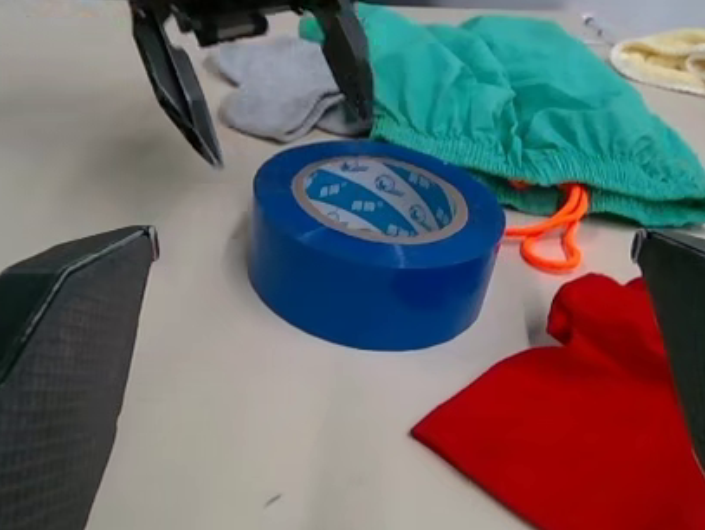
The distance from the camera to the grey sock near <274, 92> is 48.5 centimeters.
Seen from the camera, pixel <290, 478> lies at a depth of 22.4 centimeters.
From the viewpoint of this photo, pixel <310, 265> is 27.2 centimeters away.
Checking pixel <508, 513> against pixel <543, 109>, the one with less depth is pixel <508, 513>.
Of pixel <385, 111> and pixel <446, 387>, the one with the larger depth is pixel <385, 111>.
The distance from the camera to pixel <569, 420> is 25.3 centimeters.
